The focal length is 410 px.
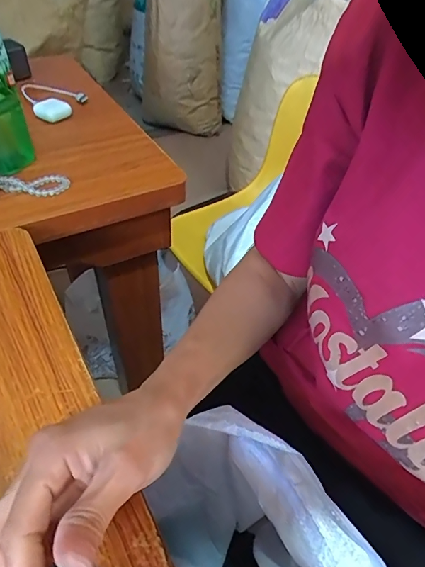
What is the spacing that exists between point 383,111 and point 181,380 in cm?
19.9

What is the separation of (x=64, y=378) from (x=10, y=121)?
0.32 metres

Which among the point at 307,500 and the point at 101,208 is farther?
the point at 101,208

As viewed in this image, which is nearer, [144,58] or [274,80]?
[274,80]

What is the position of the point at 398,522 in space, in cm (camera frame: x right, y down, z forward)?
(16.0, 20.5, 34.2)

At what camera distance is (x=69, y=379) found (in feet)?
1.03

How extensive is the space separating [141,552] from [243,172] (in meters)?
1.18

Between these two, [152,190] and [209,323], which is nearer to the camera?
[209,323]

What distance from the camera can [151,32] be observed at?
5.086ft

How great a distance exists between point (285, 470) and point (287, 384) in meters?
0.10

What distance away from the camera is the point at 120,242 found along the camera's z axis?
0.54m

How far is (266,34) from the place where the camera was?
1.11 meters

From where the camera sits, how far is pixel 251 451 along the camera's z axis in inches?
12.98

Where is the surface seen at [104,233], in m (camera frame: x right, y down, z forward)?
(-0.133, -0.061, 0.509)

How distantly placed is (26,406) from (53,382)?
24mm

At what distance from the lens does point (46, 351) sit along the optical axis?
0.33m

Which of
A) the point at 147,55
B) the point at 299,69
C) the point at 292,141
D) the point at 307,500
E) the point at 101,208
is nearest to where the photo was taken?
the point at 307,500

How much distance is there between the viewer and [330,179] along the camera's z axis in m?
0.27

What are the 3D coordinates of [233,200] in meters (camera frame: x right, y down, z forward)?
(0.050, -0.194, 0.961)

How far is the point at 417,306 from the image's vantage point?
0.24m

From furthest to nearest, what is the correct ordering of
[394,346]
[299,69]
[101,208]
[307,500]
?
[299,69] → [101,208] → [307,500] → [394,346]

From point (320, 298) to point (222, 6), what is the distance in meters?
1.65

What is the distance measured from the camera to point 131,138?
567 mm
